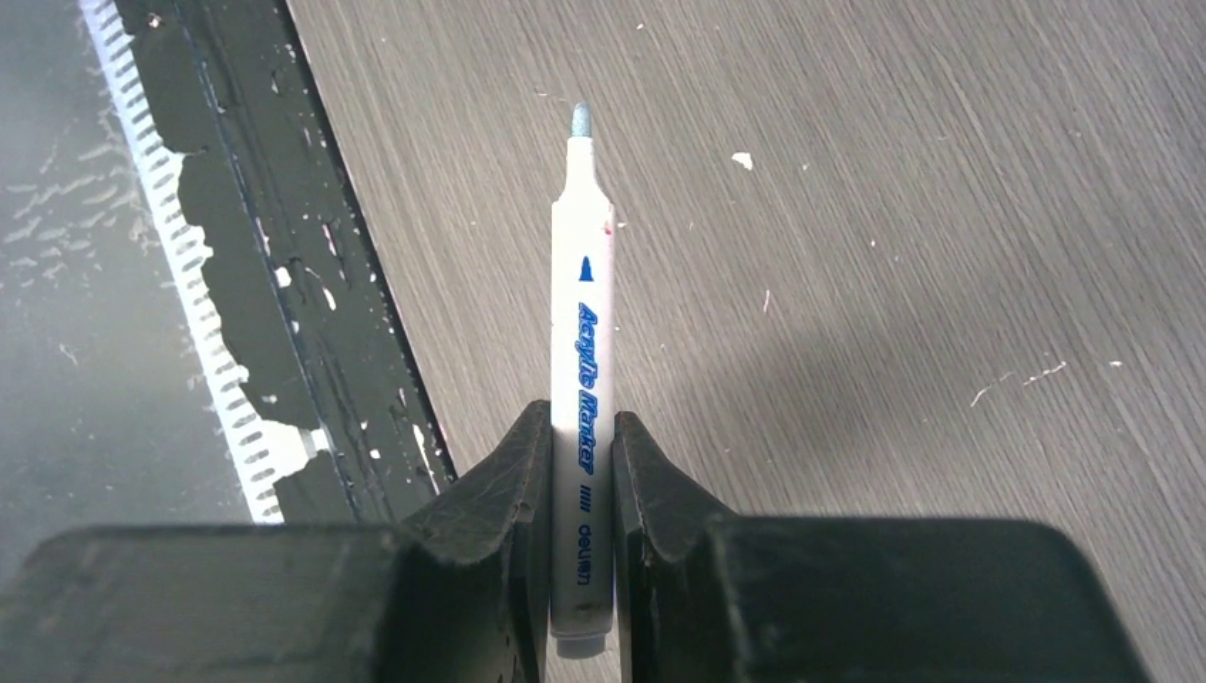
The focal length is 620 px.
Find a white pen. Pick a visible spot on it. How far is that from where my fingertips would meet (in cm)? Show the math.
Where the fingertips would meet: at (583, 423), depth: about 14.9 cm
White pen: at (583, 214), depth: about 11.4 cm
Ahead = object depth - fingertip depth = 11.4 - 14.9 = -3.5 cm
Right of the fingertips: about 0.1 cm
Down from the fingertips: about -4.3 cm
Distance = sqrt(ahead^2 + right^2 + down^2) = sqrt((-3.5)^2 + 0.1^2 + (-4.3)^2) = 5.5 cm
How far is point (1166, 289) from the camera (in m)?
0.238
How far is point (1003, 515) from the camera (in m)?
0.254
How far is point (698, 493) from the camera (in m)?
0.090
